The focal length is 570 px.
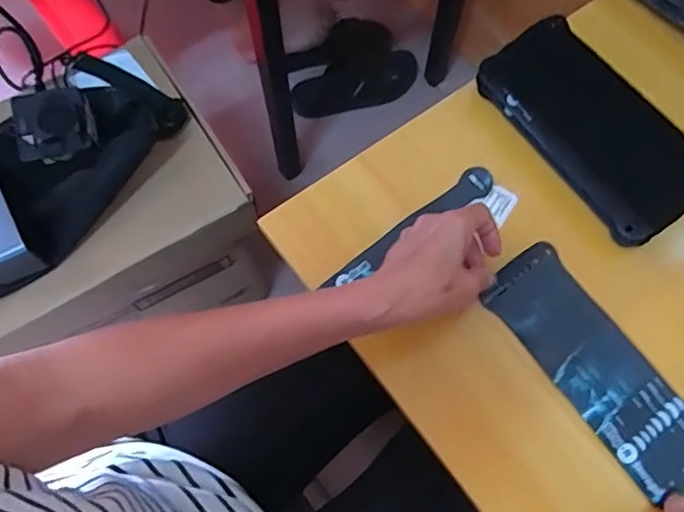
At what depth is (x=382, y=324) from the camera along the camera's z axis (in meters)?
0.363

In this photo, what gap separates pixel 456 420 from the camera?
0.470 m

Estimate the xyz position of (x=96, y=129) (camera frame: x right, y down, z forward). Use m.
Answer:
(-0.272, -0.141, 0.646)

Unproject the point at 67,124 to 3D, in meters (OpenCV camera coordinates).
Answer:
(-0.284, -0.137, 0.605)

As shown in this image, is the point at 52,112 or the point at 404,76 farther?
the point at 404,76

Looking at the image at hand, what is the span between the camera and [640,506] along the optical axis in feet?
1.296

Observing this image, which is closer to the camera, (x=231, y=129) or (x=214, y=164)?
(x=214, y=164)

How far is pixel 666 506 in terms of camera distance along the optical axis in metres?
0.379

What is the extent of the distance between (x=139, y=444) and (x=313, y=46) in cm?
88.8

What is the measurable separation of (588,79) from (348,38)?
76.7cm

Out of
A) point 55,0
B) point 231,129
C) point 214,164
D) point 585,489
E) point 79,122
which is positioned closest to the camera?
point 585,489

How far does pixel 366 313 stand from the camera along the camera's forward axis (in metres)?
0.358

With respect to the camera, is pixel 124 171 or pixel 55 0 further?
pixel 55 0

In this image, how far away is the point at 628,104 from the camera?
1.513 feet

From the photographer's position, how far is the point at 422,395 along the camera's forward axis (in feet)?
1.559

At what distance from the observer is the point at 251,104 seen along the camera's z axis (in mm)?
1183

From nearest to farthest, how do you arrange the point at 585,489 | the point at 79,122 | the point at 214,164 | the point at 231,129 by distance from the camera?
1. the point at 585,489
2. the point at 79,122
3. the point at 214,164
4. the point at 231,129

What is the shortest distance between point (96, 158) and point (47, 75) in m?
0.162

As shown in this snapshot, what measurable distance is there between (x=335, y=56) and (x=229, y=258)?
0.554 metres

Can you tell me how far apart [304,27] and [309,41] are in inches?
1.21

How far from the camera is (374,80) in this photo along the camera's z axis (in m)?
1.129

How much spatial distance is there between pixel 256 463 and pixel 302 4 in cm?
88.5

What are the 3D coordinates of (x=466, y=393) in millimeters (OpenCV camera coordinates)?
(104, 115, 471)
